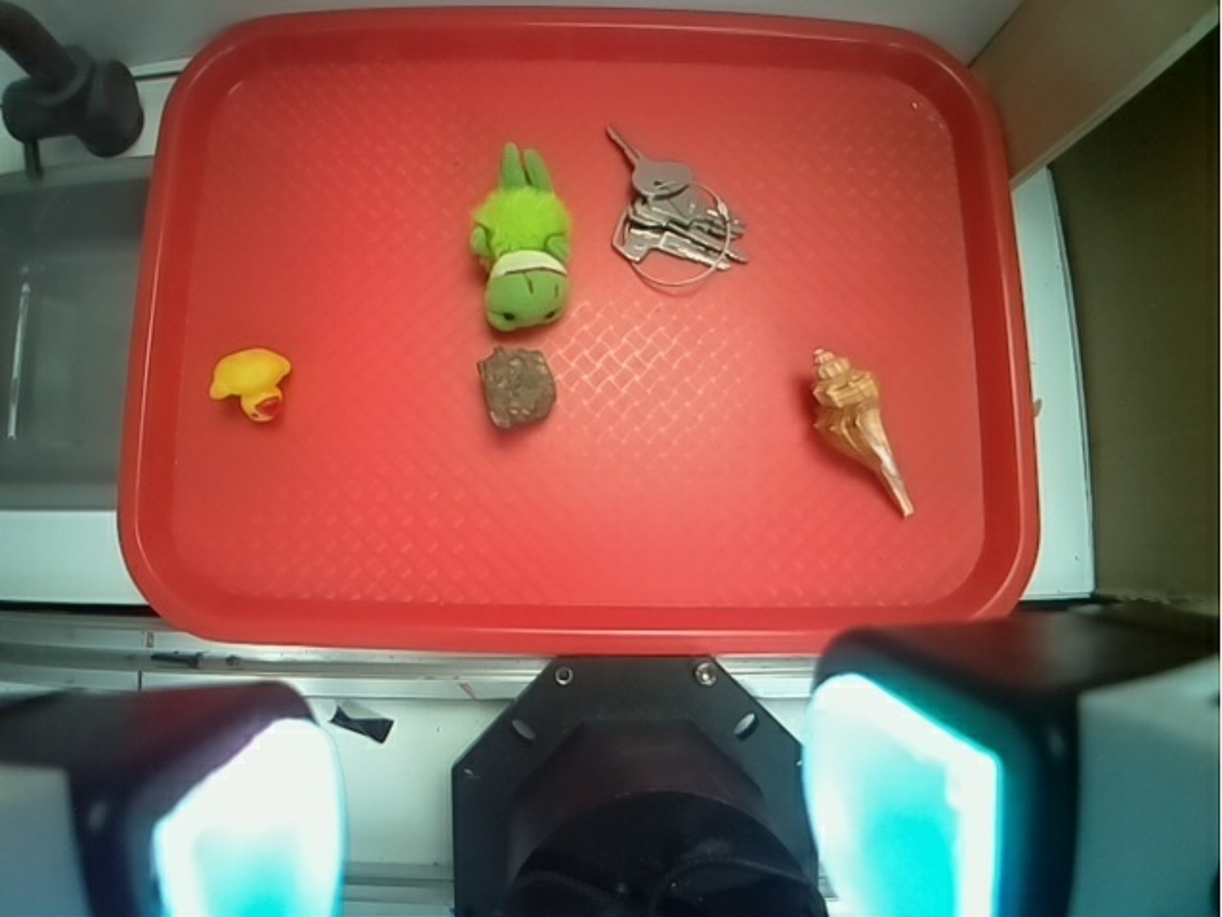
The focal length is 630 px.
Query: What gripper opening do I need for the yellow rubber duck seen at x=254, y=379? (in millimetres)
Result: 30 mm
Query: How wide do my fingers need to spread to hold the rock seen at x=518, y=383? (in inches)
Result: 1.2 in
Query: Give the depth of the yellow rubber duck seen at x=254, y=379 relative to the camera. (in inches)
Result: 10.6 in
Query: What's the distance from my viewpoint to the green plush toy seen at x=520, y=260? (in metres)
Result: 0.259 m
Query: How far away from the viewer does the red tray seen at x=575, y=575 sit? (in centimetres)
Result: 28.3 cm
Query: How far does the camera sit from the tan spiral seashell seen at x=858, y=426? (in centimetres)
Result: 26.9 cm
